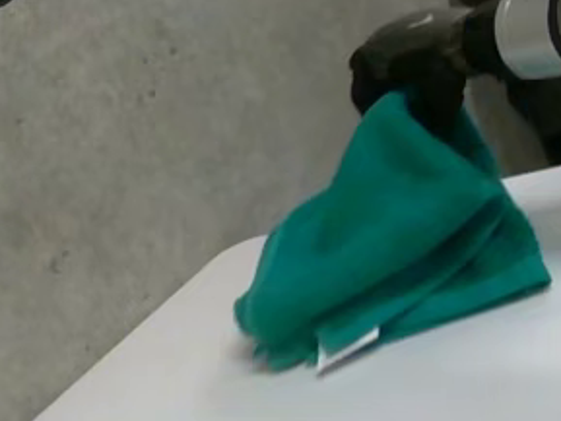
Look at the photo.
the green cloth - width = 0.133 meters
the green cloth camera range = 0.525 meters
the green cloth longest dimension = 0.187 meters
